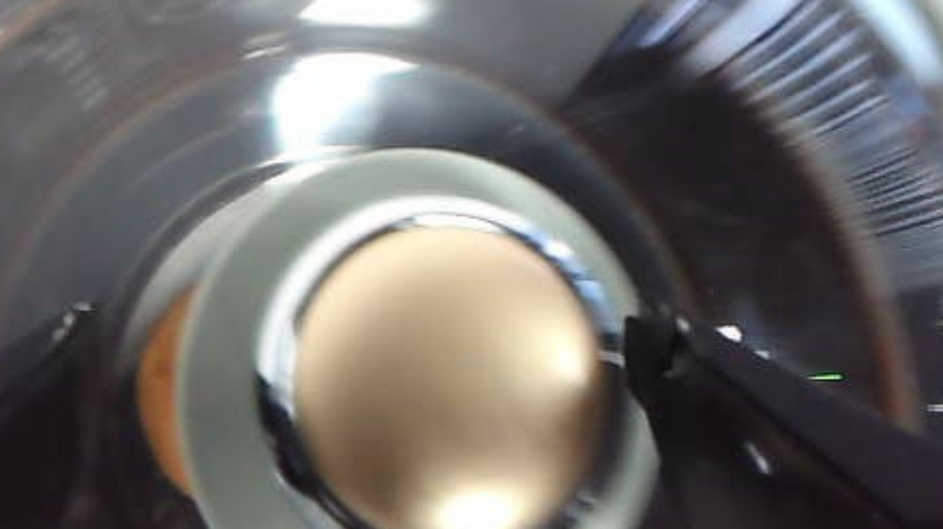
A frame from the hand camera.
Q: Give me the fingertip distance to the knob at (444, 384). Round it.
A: 0.02 m
